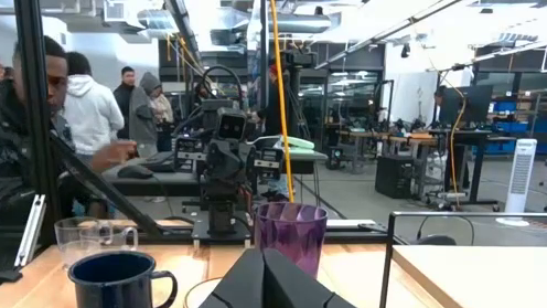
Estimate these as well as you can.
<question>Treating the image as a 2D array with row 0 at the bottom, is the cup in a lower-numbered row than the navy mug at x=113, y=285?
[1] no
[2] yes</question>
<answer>1</answer>
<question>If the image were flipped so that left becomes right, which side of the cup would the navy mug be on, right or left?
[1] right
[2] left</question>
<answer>1</answer>
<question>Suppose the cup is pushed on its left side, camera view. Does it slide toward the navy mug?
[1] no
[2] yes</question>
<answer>1</answer>
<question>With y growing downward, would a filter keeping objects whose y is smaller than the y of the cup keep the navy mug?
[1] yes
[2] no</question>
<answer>2</answer>
